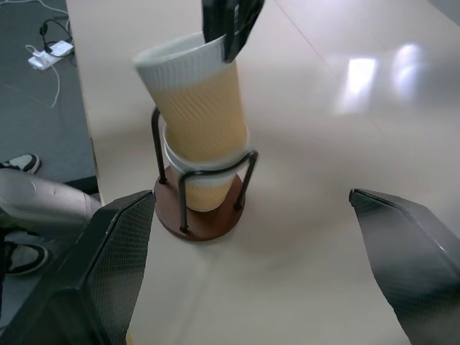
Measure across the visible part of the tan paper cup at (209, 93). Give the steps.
True size: about 5.5 cm
Edges: (161, 113), (238, 82)
Size in the image = sqrt((238 - 161)^2 + (113 - 82)^2) = 83 px
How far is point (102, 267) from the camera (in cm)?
6.1
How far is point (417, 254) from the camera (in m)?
0.068
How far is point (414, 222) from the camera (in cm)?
7.1
